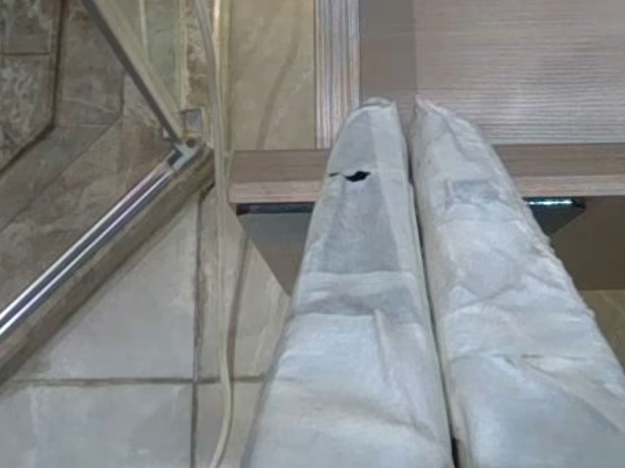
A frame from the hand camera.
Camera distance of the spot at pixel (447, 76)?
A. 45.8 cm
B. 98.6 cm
A
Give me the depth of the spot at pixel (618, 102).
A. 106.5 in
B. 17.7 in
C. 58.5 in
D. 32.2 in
B
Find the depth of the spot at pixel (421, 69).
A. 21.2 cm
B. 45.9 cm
B
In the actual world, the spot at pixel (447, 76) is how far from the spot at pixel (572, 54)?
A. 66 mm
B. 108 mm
A
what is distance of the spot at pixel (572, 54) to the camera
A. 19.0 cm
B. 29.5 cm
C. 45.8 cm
C
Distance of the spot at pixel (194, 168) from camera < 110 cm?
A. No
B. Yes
B
